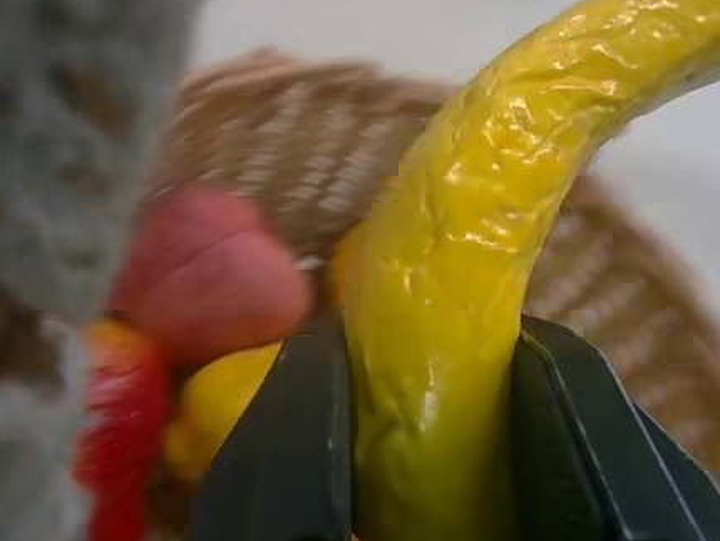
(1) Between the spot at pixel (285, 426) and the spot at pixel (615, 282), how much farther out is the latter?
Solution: 15.3 cm
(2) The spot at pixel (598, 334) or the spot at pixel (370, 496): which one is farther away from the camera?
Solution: the spot at pixel (598, 334)
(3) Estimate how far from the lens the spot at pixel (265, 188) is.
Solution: 23.1 cm
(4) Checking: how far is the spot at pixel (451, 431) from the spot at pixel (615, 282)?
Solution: 16.2 cm
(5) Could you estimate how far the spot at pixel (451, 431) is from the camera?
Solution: 7.5 cm
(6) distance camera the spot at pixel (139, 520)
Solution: 18.5 cm
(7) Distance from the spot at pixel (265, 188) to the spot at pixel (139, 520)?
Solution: 11.4 cm
